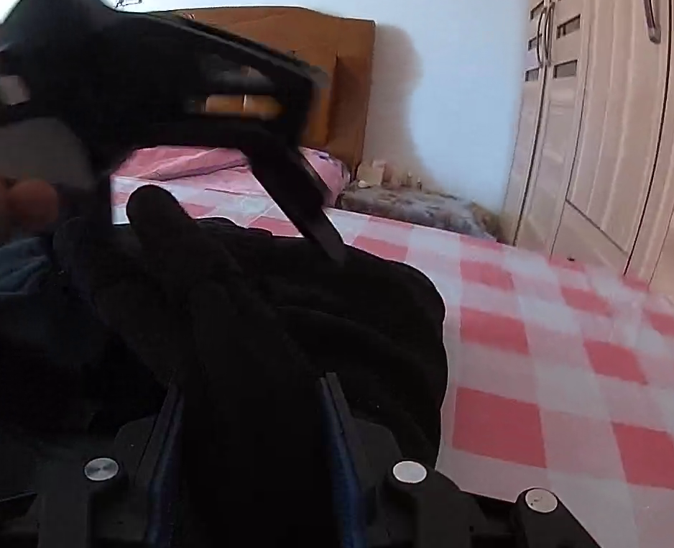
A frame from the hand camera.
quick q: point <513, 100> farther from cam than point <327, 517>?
Yes
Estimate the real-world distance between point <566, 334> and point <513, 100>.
1.57 m
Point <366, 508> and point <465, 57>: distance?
1.85 m
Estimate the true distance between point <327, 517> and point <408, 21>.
1.87 m
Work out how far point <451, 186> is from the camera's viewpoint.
1.80 m
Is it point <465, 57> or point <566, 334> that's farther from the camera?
Point <465, 57>
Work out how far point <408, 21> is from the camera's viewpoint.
1.59 m
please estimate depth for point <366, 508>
0.07 m
